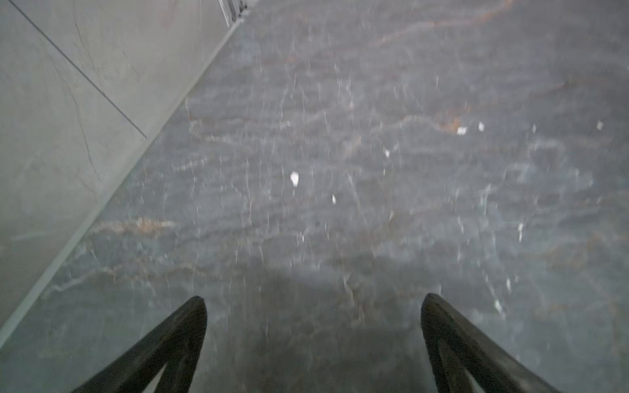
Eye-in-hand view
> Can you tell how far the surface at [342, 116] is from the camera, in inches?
around 7.5 in
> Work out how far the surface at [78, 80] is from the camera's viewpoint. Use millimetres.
around 222 mm
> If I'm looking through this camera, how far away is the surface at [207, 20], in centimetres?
around 36.0 cm
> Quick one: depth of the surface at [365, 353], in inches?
around 4.2 in
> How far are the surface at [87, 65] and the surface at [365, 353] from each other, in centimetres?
around 34.5 cm
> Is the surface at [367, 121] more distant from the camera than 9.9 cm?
yes
